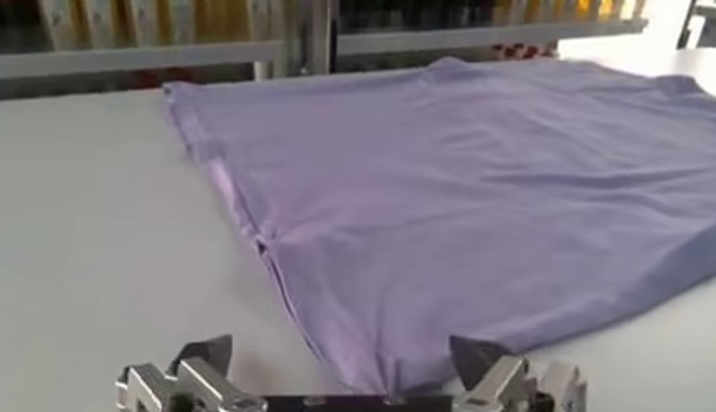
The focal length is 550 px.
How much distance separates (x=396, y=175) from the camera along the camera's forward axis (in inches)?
15.70

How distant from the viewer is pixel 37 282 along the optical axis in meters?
0.266

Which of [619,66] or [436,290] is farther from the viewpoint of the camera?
[619,66]

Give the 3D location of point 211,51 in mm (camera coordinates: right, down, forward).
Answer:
(-285, -300, 1042)

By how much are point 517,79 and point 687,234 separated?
1.143 ft

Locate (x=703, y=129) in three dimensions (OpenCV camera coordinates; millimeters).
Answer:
(317, -70, 529)

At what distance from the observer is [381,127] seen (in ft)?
1.585

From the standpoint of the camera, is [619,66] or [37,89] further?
[37,89]

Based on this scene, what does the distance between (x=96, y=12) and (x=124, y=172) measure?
72.3 cm

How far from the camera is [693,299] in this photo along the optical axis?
0.975 feet

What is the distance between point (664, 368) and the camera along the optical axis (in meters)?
0.252

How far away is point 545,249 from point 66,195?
0.302 meters

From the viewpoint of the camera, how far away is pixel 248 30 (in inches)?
42.39

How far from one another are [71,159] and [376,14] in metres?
0.916

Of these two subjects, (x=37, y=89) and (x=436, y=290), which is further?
(x=37, y=89)

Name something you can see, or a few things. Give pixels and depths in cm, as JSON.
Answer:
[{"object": "shirt", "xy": [525, 167], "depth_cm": 42.2}]

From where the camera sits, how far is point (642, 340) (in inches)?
10.49

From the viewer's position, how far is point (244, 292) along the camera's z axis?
274mm
